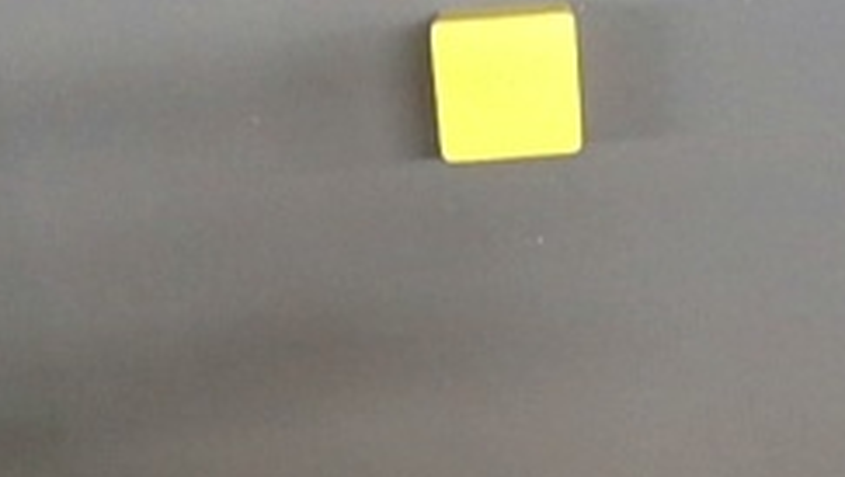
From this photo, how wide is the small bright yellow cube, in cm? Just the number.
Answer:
5.1
